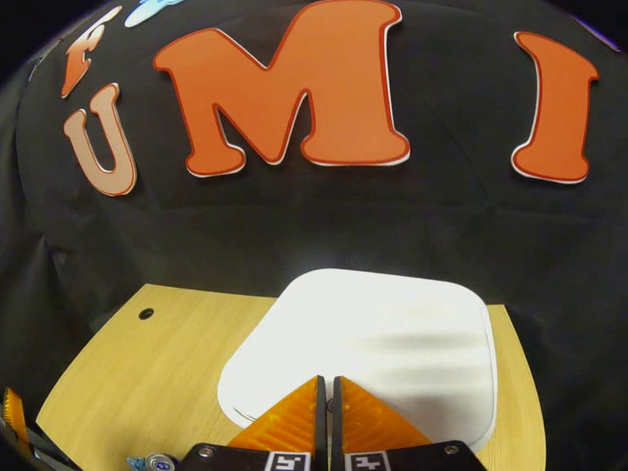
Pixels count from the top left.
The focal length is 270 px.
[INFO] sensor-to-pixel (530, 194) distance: 30 centimetres
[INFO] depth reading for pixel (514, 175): 29 centimetres
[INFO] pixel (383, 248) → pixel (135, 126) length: 51 centimetres
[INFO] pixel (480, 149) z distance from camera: 29 centimetres
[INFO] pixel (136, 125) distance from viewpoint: 36 centimetres
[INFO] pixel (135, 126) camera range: 36 centimetres
